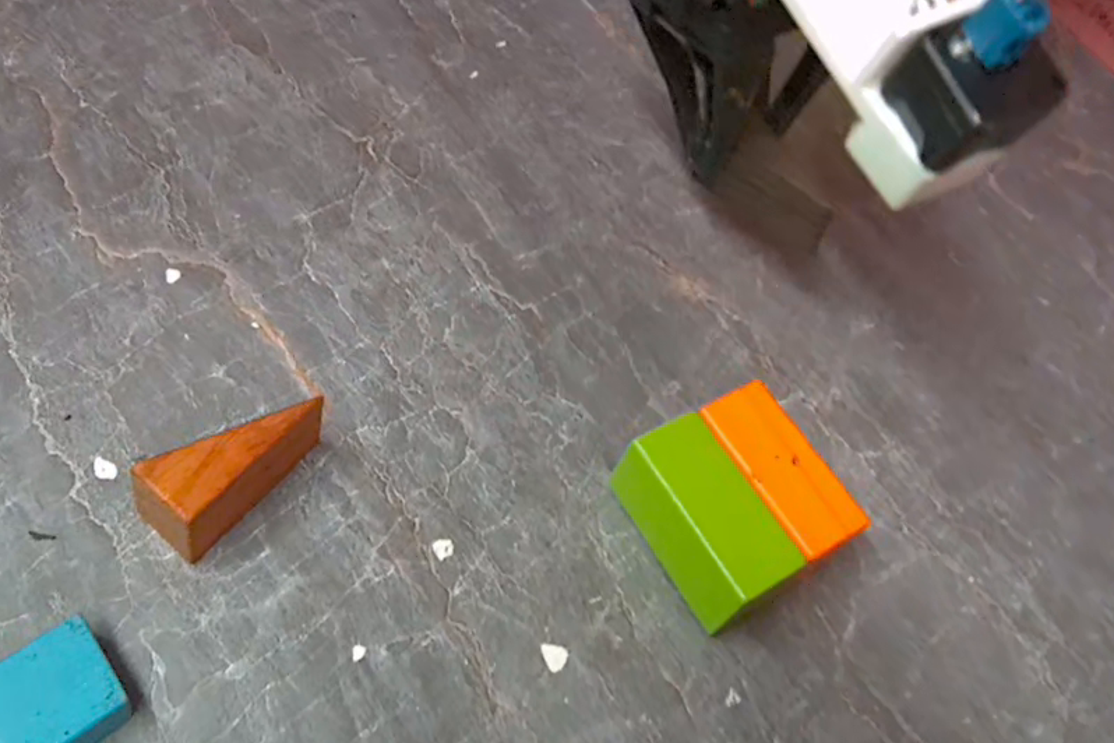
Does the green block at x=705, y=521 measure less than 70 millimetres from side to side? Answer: Yep
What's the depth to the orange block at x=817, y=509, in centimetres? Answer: 31.6
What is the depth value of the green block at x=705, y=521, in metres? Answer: 0.307
